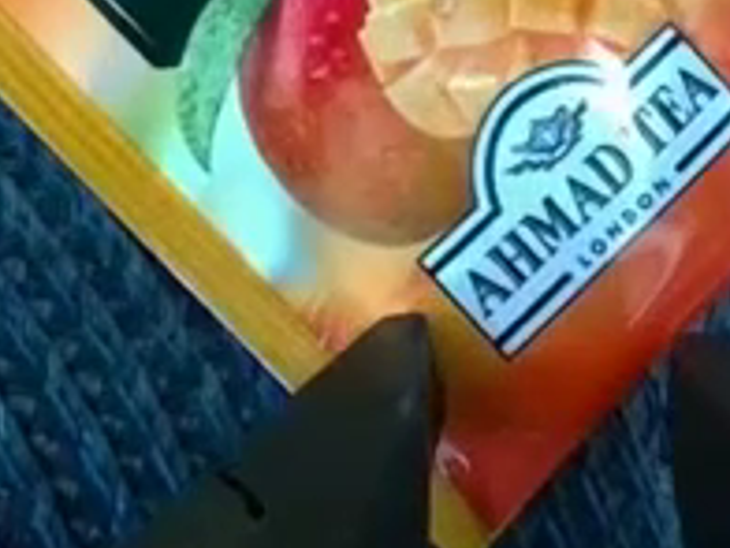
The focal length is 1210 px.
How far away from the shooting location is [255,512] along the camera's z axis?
0.238ft

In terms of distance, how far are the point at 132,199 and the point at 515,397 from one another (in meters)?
0.04

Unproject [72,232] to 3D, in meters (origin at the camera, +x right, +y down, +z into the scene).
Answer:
(-0.023, -0.003, 0.096)

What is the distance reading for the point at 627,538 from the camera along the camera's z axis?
4.04 inches

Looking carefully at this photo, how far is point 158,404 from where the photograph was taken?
3.78 inches

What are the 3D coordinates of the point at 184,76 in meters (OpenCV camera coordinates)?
(-0.015, -0.016, 0.100)

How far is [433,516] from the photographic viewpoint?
0.10m

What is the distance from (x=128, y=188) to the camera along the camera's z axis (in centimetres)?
9.8

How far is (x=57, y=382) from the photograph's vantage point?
0.310 ft

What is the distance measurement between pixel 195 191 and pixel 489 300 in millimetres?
26

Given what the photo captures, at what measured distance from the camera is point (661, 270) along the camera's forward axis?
10.5 cm

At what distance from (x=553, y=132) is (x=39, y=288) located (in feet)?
0.15

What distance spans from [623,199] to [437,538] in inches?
1.30

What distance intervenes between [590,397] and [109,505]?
0.04 meters

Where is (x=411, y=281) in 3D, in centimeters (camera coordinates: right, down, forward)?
(0.4, 0.0, 10.1)

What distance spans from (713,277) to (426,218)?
0.088 feet

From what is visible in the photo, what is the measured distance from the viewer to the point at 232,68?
101mm

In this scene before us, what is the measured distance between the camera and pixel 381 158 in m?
0.10
